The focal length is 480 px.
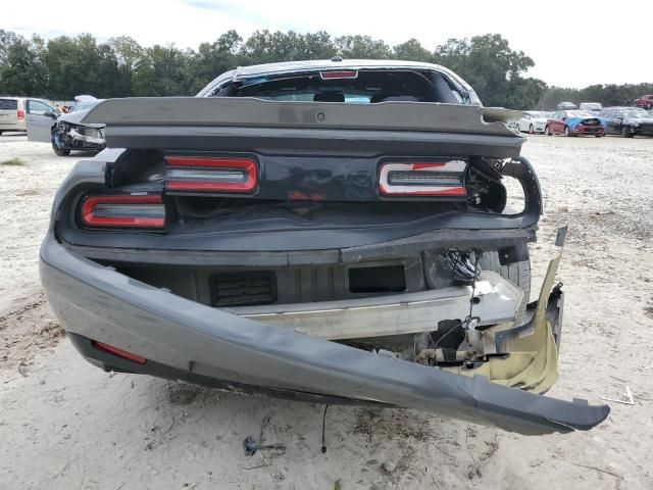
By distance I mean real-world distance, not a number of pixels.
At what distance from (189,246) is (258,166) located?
40 centimetres

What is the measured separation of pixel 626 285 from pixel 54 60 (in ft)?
201

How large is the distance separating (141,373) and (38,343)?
1754mm

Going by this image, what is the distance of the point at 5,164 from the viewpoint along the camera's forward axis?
11398mm

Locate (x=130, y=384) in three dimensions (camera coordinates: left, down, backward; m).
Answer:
(1.15, 0.81, -2.79)

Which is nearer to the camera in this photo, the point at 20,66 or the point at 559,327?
the point at 559,327

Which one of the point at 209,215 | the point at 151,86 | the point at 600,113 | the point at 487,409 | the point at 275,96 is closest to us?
the point at 487,409

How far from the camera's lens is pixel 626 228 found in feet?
19.4

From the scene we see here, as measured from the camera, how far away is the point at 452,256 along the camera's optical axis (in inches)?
82.9

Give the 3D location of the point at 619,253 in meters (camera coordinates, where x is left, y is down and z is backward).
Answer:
(-3.05, 0.09, -4.96)

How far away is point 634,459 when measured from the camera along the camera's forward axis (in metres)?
2.15

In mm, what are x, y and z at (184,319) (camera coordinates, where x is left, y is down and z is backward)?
(429, 223, -1438)

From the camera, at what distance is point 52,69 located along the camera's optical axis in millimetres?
51844

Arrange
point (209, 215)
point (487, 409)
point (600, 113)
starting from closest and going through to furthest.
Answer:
1. point (487, 409)
2. point (209, 215)
3. point (600, 113)

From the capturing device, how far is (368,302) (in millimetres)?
1872

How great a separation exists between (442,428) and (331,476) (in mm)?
644

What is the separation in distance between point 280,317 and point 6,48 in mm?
70740

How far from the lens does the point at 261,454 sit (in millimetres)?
2223

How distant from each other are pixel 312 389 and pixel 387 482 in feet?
2.91

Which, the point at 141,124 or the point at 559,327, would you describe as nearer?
the point at 141,124

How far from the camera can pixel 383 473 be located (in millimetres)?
2100

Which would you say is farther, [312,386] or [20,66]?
[20,66]

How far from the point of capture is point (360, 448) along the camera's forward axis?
225 cm
